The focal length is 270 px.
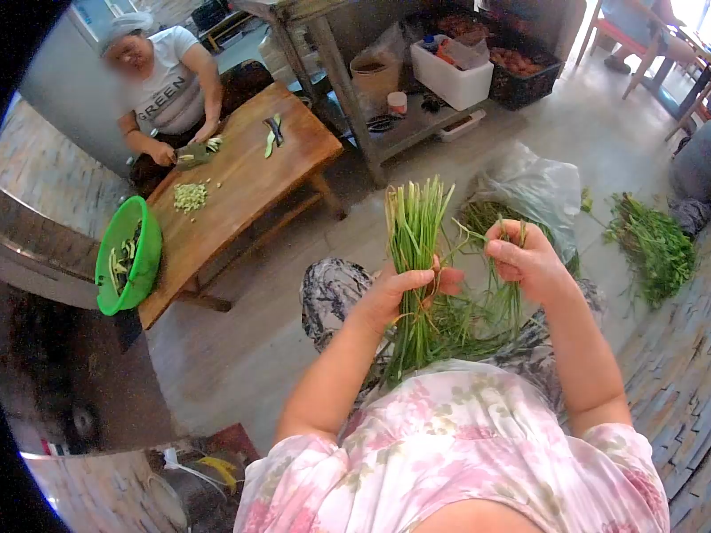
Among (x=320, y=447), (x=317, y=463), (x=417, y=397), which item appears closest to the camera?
(x=317, y=463)

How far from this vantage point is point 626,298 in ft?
2.094

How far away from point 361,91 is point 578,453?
1.094 meters

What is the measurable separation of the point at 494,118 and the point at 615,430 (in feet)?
3.787

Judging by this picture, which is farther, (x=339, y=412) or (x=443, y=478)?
(x=339, y=412)

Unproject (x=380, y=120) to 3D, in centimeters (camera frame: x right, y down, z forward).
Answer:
(7.6, -52.2, 87.6)

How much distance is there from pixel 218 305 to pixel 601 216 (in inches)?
63.32

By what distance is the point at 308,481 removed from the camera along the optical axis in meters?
0.173

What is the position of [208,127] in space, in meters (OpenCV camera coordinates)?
(-0.538, -0.484, 0.777)

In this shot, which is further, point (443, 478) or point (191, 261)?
point (191, 261)

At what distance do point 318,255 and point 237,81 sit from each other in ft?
2.547

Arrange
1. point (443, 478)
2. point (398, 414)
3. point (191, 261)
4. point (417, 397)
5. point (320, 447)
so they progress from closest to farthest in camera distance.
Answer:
point (443, 478) → point (320, 447) → point (398, 414) → point (417, 397) → point (191, 261)

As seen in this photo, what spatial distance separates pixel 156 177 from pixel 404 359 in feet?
3.556

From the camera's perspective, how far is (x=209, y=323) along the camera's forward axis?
1.102 m

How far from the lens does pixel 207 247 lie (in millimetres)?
749

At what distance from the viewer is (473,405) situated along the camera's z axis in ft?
0.924

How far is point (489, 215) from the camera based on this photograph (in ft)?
2.667

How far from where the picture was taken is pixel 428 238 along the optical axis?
12.69 inches

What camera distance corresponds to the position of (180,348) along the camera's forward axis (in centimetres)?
105.6

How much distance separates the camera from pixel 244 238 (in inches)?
30.67

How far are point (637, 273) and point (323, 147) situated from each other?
3.971 feet

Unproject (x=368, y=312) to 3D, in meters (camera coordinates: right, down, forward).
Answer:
(0.016, 0.058, 0.347)
